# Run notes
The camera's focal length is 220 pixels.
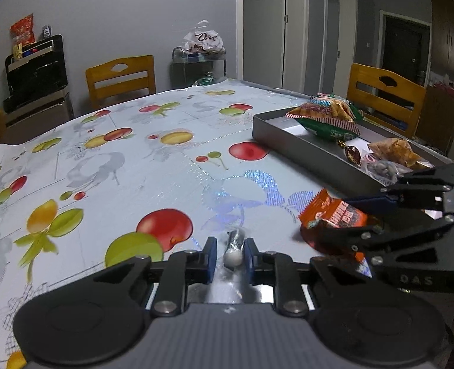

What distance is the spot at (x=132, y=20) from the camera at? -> 100.9 centimeters.
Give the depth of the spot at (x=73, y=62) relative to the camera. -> 93.5 centimeters.
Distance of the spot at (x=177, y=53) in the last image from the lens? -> 122.0 centimeters.
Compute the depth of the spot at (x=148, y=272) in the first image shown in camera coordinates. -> 8.4 centimeters.
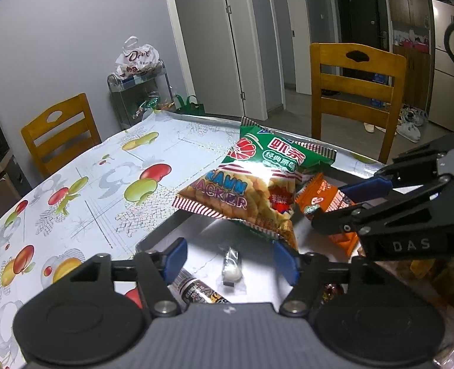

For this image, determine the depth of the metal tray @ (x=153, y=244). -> 18.2 centimeters.
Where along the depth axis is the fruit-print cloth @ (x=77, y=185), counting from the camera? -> 35.9 centimeters.
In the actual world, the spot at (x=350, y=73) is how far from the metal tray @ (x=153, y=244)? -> 363.5 centimeters.
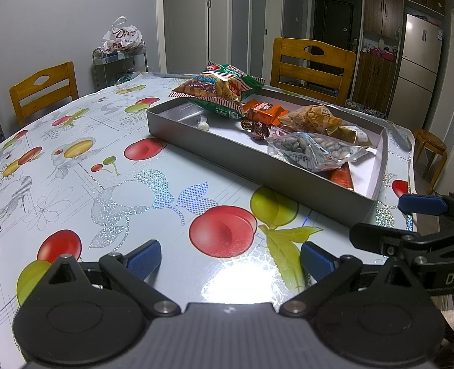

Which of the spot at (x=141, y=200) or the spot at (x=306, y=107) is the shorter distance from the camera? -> The spot at (x=141, y=200).
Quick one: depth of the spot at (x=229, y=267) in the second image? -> 16.7 centimeters.
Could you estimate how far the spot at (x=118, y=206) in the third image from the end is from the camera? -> 21.8 centimeters.
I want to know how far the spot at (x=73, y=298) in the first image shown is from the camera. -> 4.9 centimeters.
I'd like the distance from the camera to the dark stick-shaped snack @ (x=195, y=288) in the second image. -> 14.9 centimeters.
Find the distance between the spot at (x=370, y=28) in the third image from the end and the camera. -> 228.2 centimeters.
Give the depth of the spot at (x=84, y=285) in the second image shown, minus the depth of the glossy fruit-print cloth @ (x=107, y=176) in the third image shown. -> -17.1 centimeters.
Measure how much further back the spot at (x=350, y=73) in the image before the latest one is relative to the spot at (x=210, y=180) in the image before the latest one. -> 249.9 centimeters.
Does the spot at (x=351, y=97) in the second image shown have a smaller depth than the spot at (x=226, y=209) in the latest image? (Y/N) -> N.
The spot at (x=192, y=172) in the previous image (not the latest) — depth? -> 31.6 centimeters.
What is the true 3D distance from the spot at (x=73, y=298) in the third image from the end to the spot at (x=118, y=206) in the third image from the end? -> 18.3 centimeters.
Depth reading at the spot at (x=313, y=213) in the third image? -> 18.5 centimeters.
